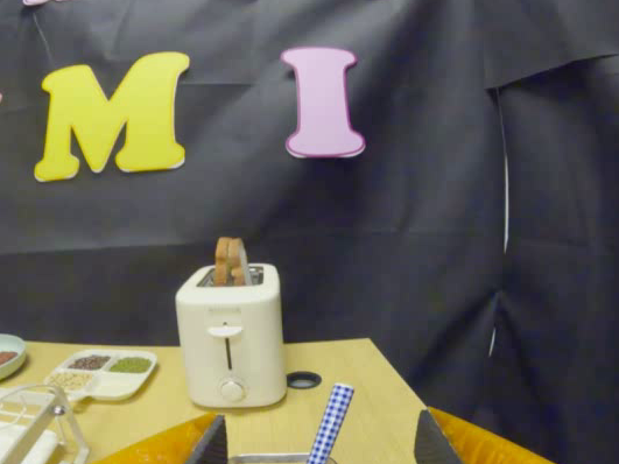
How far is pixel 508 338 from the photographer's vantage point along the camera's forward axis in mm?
755

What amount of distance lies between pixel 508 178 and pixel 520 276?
0.267 m

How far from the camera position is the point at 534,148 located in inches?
27.66

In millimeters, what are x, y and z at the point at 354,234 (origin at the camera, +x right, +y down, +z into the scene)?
(95, 6, 784)

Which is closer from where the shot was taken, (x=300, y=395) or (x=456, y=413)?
(x=300, y=395)

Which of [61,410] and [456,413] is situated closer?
[61,410]

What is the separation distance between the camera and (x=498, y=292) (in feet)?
2.668

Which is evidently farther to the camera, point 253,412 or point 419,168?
point 419,168

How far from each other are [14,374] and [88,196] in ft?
1.400

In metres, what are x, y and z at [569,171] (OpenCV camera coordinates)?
(0.507, -0.154, 0.605)

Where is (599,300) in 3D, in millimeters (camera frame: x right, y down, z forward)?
(522, 122, 516)

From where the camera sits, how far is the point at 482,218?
807 mm

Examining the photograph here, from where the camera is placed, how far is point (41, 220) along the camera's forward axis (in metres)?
0.653

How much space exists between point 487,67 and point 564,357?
32.38 inches

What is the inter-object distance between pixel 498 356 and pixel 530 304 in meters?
0.187

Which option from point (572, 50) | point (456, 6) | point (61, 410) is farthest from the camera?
point (456, 6)

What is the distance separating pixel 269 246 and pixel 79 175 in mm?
446

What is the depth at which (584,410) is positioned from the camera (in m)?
0.483

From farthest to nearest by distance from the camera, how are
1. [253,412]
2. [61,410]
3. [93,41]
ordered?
[93,41], [253,412], [61,410]

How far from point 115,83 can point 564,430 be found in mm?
1256

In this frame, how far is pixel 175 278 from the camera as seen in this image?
0.713 meters

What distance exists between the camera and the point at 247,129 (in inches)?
29.06

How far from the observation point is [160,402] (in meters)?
0.407
